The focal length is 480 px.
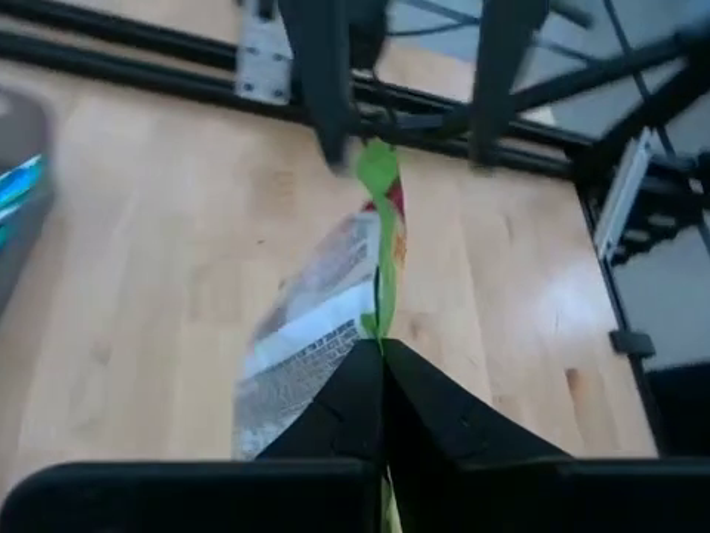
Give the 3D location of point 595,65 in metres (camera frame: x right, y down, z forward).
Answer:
(0.235, -0.197, 0.482)

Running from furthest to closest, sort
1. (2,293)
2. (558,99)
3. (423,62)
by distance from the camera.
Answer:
(423,62), (558,99), (2,293)

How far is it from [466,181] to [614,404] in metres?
0.282

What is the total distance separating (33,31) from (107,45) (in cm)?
6.4

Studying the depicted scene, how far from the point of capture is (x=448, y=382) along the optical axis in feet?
0.269

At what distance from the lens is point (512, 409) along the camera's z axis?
44.7 centimetres

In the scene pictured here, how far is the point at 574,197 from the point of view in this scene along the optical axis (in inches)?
24.62

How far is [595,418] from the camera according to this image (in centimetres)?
47.8

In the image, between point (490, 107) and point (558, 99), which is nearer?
point (490, 107)

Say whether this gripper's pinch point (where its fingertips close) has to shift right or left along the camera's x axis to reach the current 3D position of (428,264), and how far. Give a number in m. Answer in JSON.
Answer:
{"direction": "right", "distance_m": 0.069}

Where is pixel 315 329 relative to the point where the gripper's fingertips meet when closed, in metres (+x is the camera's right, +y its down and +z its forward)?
(-0.014, -0.004, 0.012)

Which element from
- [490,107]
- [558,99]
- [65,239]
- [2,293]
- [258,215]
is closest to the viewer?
[490,107]

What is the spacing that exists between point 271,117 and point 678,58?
0.396 m

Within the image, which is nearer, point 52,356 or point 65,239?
point 52,356

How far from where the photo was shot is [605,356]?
0.520 meters

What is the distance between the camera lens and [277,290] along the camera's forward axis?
415 millimetres

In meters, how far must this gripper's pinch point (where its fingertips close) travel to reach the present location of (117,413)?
0.291

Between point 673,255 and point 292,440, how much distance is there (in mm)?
2371

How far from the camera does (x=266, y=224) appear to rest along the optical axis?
442 mm

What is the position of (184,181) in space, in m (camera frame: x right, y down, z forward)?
(-0.156, -0.078, 0.431)

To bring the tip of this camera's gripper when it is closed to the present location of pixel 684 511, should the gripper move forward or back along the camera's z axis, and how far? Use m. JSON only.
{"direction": "back", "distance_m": 0.073}

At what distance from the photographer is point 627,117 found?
55.2 centimetres

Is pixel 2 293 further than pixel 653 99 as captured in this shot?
No

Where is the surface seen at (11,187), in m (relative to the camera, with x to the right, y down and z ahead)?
(-0.262, -0.060, 0.349)

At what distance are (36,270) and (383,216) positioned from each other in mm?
340

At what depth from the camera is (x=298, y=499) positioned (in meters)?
0.035

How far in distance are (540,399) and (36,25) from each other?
600 millimetres
